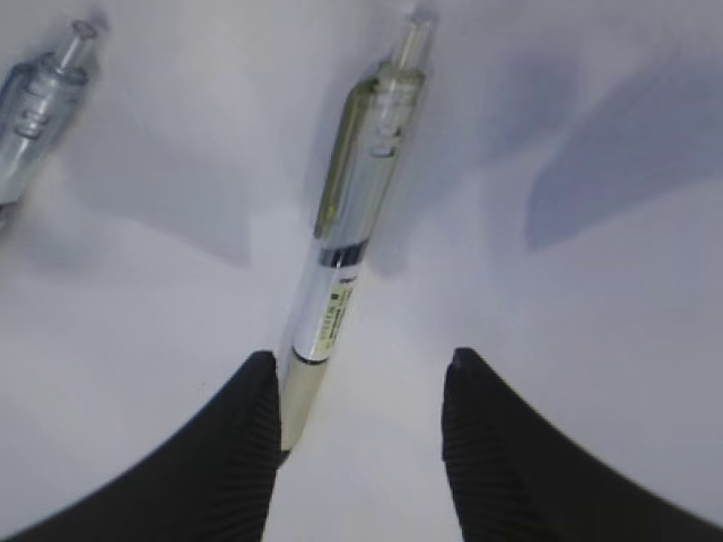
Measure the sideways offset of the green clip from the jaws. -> left: 0.3 centimeters
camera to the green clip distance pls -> 13.3 centimeters
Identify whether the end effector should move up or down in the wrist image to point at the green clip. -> up
